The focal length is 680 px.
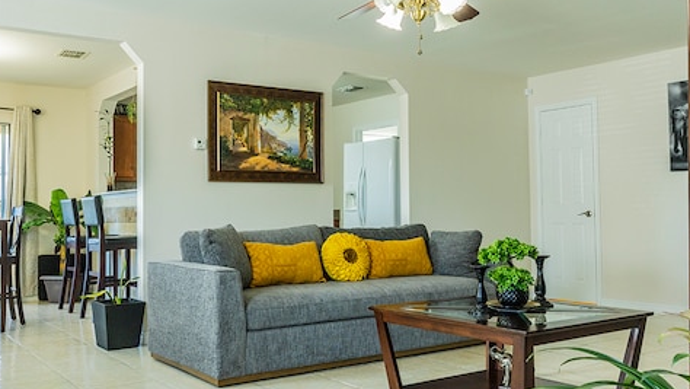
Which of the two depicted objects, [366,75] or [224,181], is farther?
[366,75]

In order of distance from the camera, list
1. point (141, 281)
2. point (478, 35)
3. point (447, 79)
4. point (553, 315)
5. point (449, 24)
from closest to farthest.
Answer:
point (553, 315) < point (449, 24) < point (141, 281) < point (478, 35) < point (447, 79)

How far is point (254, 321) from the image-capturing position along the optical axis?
3.52m

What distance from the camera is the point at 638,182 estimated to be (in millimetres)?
6556

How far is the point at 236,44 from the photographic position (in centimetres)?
534

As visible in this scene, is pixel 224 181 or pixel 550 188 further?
pixel 550 188

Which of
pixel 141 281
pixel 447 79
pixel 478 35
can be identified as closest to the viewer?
pixel 141 281

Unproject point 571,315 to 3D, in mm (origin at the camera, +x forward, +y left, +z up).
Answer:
(3107, -1010, -540)

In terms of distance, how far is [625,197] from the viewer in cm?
666

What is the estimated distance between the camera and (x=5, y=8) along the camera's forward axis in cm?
430

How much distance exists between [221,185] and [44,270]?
3065mm

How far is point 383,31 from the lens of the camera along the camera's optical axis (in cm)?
551

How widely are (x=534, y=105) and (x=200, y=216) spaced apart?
13.2 ft

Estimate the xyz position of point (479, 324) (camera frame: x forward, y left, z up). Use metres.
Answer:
(2.81, -0.55, -0.53)

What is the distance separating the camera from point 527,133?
7415mm

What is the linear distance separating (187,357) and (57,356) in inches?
41.1

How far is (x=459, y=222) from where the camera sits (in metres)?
6.79

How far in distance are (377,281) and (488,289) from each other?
76 cm

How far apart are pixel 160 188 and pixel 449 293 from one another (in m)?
2.19

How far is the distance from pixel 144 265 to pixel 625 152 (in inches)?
181

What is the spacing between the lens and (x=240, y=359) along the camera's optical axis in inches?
137

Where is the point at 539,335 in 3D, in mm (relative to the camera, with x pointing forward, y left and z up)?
(2673, -747, -545)

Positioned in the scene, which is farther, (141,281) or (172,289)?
(141,281)
